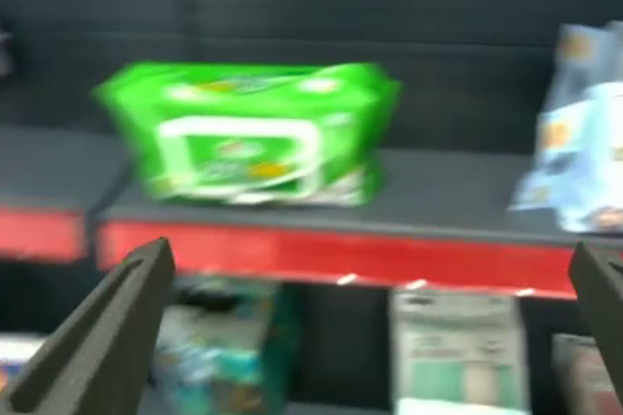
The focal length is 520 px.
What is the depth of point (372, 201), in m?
0.448
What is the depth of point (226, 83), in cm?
39.5
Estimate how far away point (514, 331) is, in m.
0.712
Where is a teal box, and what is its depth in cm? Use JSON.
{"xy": [230, 323], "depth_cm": 60.4}
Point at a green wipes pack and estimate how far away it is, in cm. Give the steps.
Pixel: (247, 133)
Opposite edges: (248, 65), (248, 203)
Size in pixels = 203 − 65 = 138 px
Actual size ≈ 10.9 cm
Distance from the camera = focal length × actual size / size in pixels = 520 × 10.9 / 138 = 41.1 cm
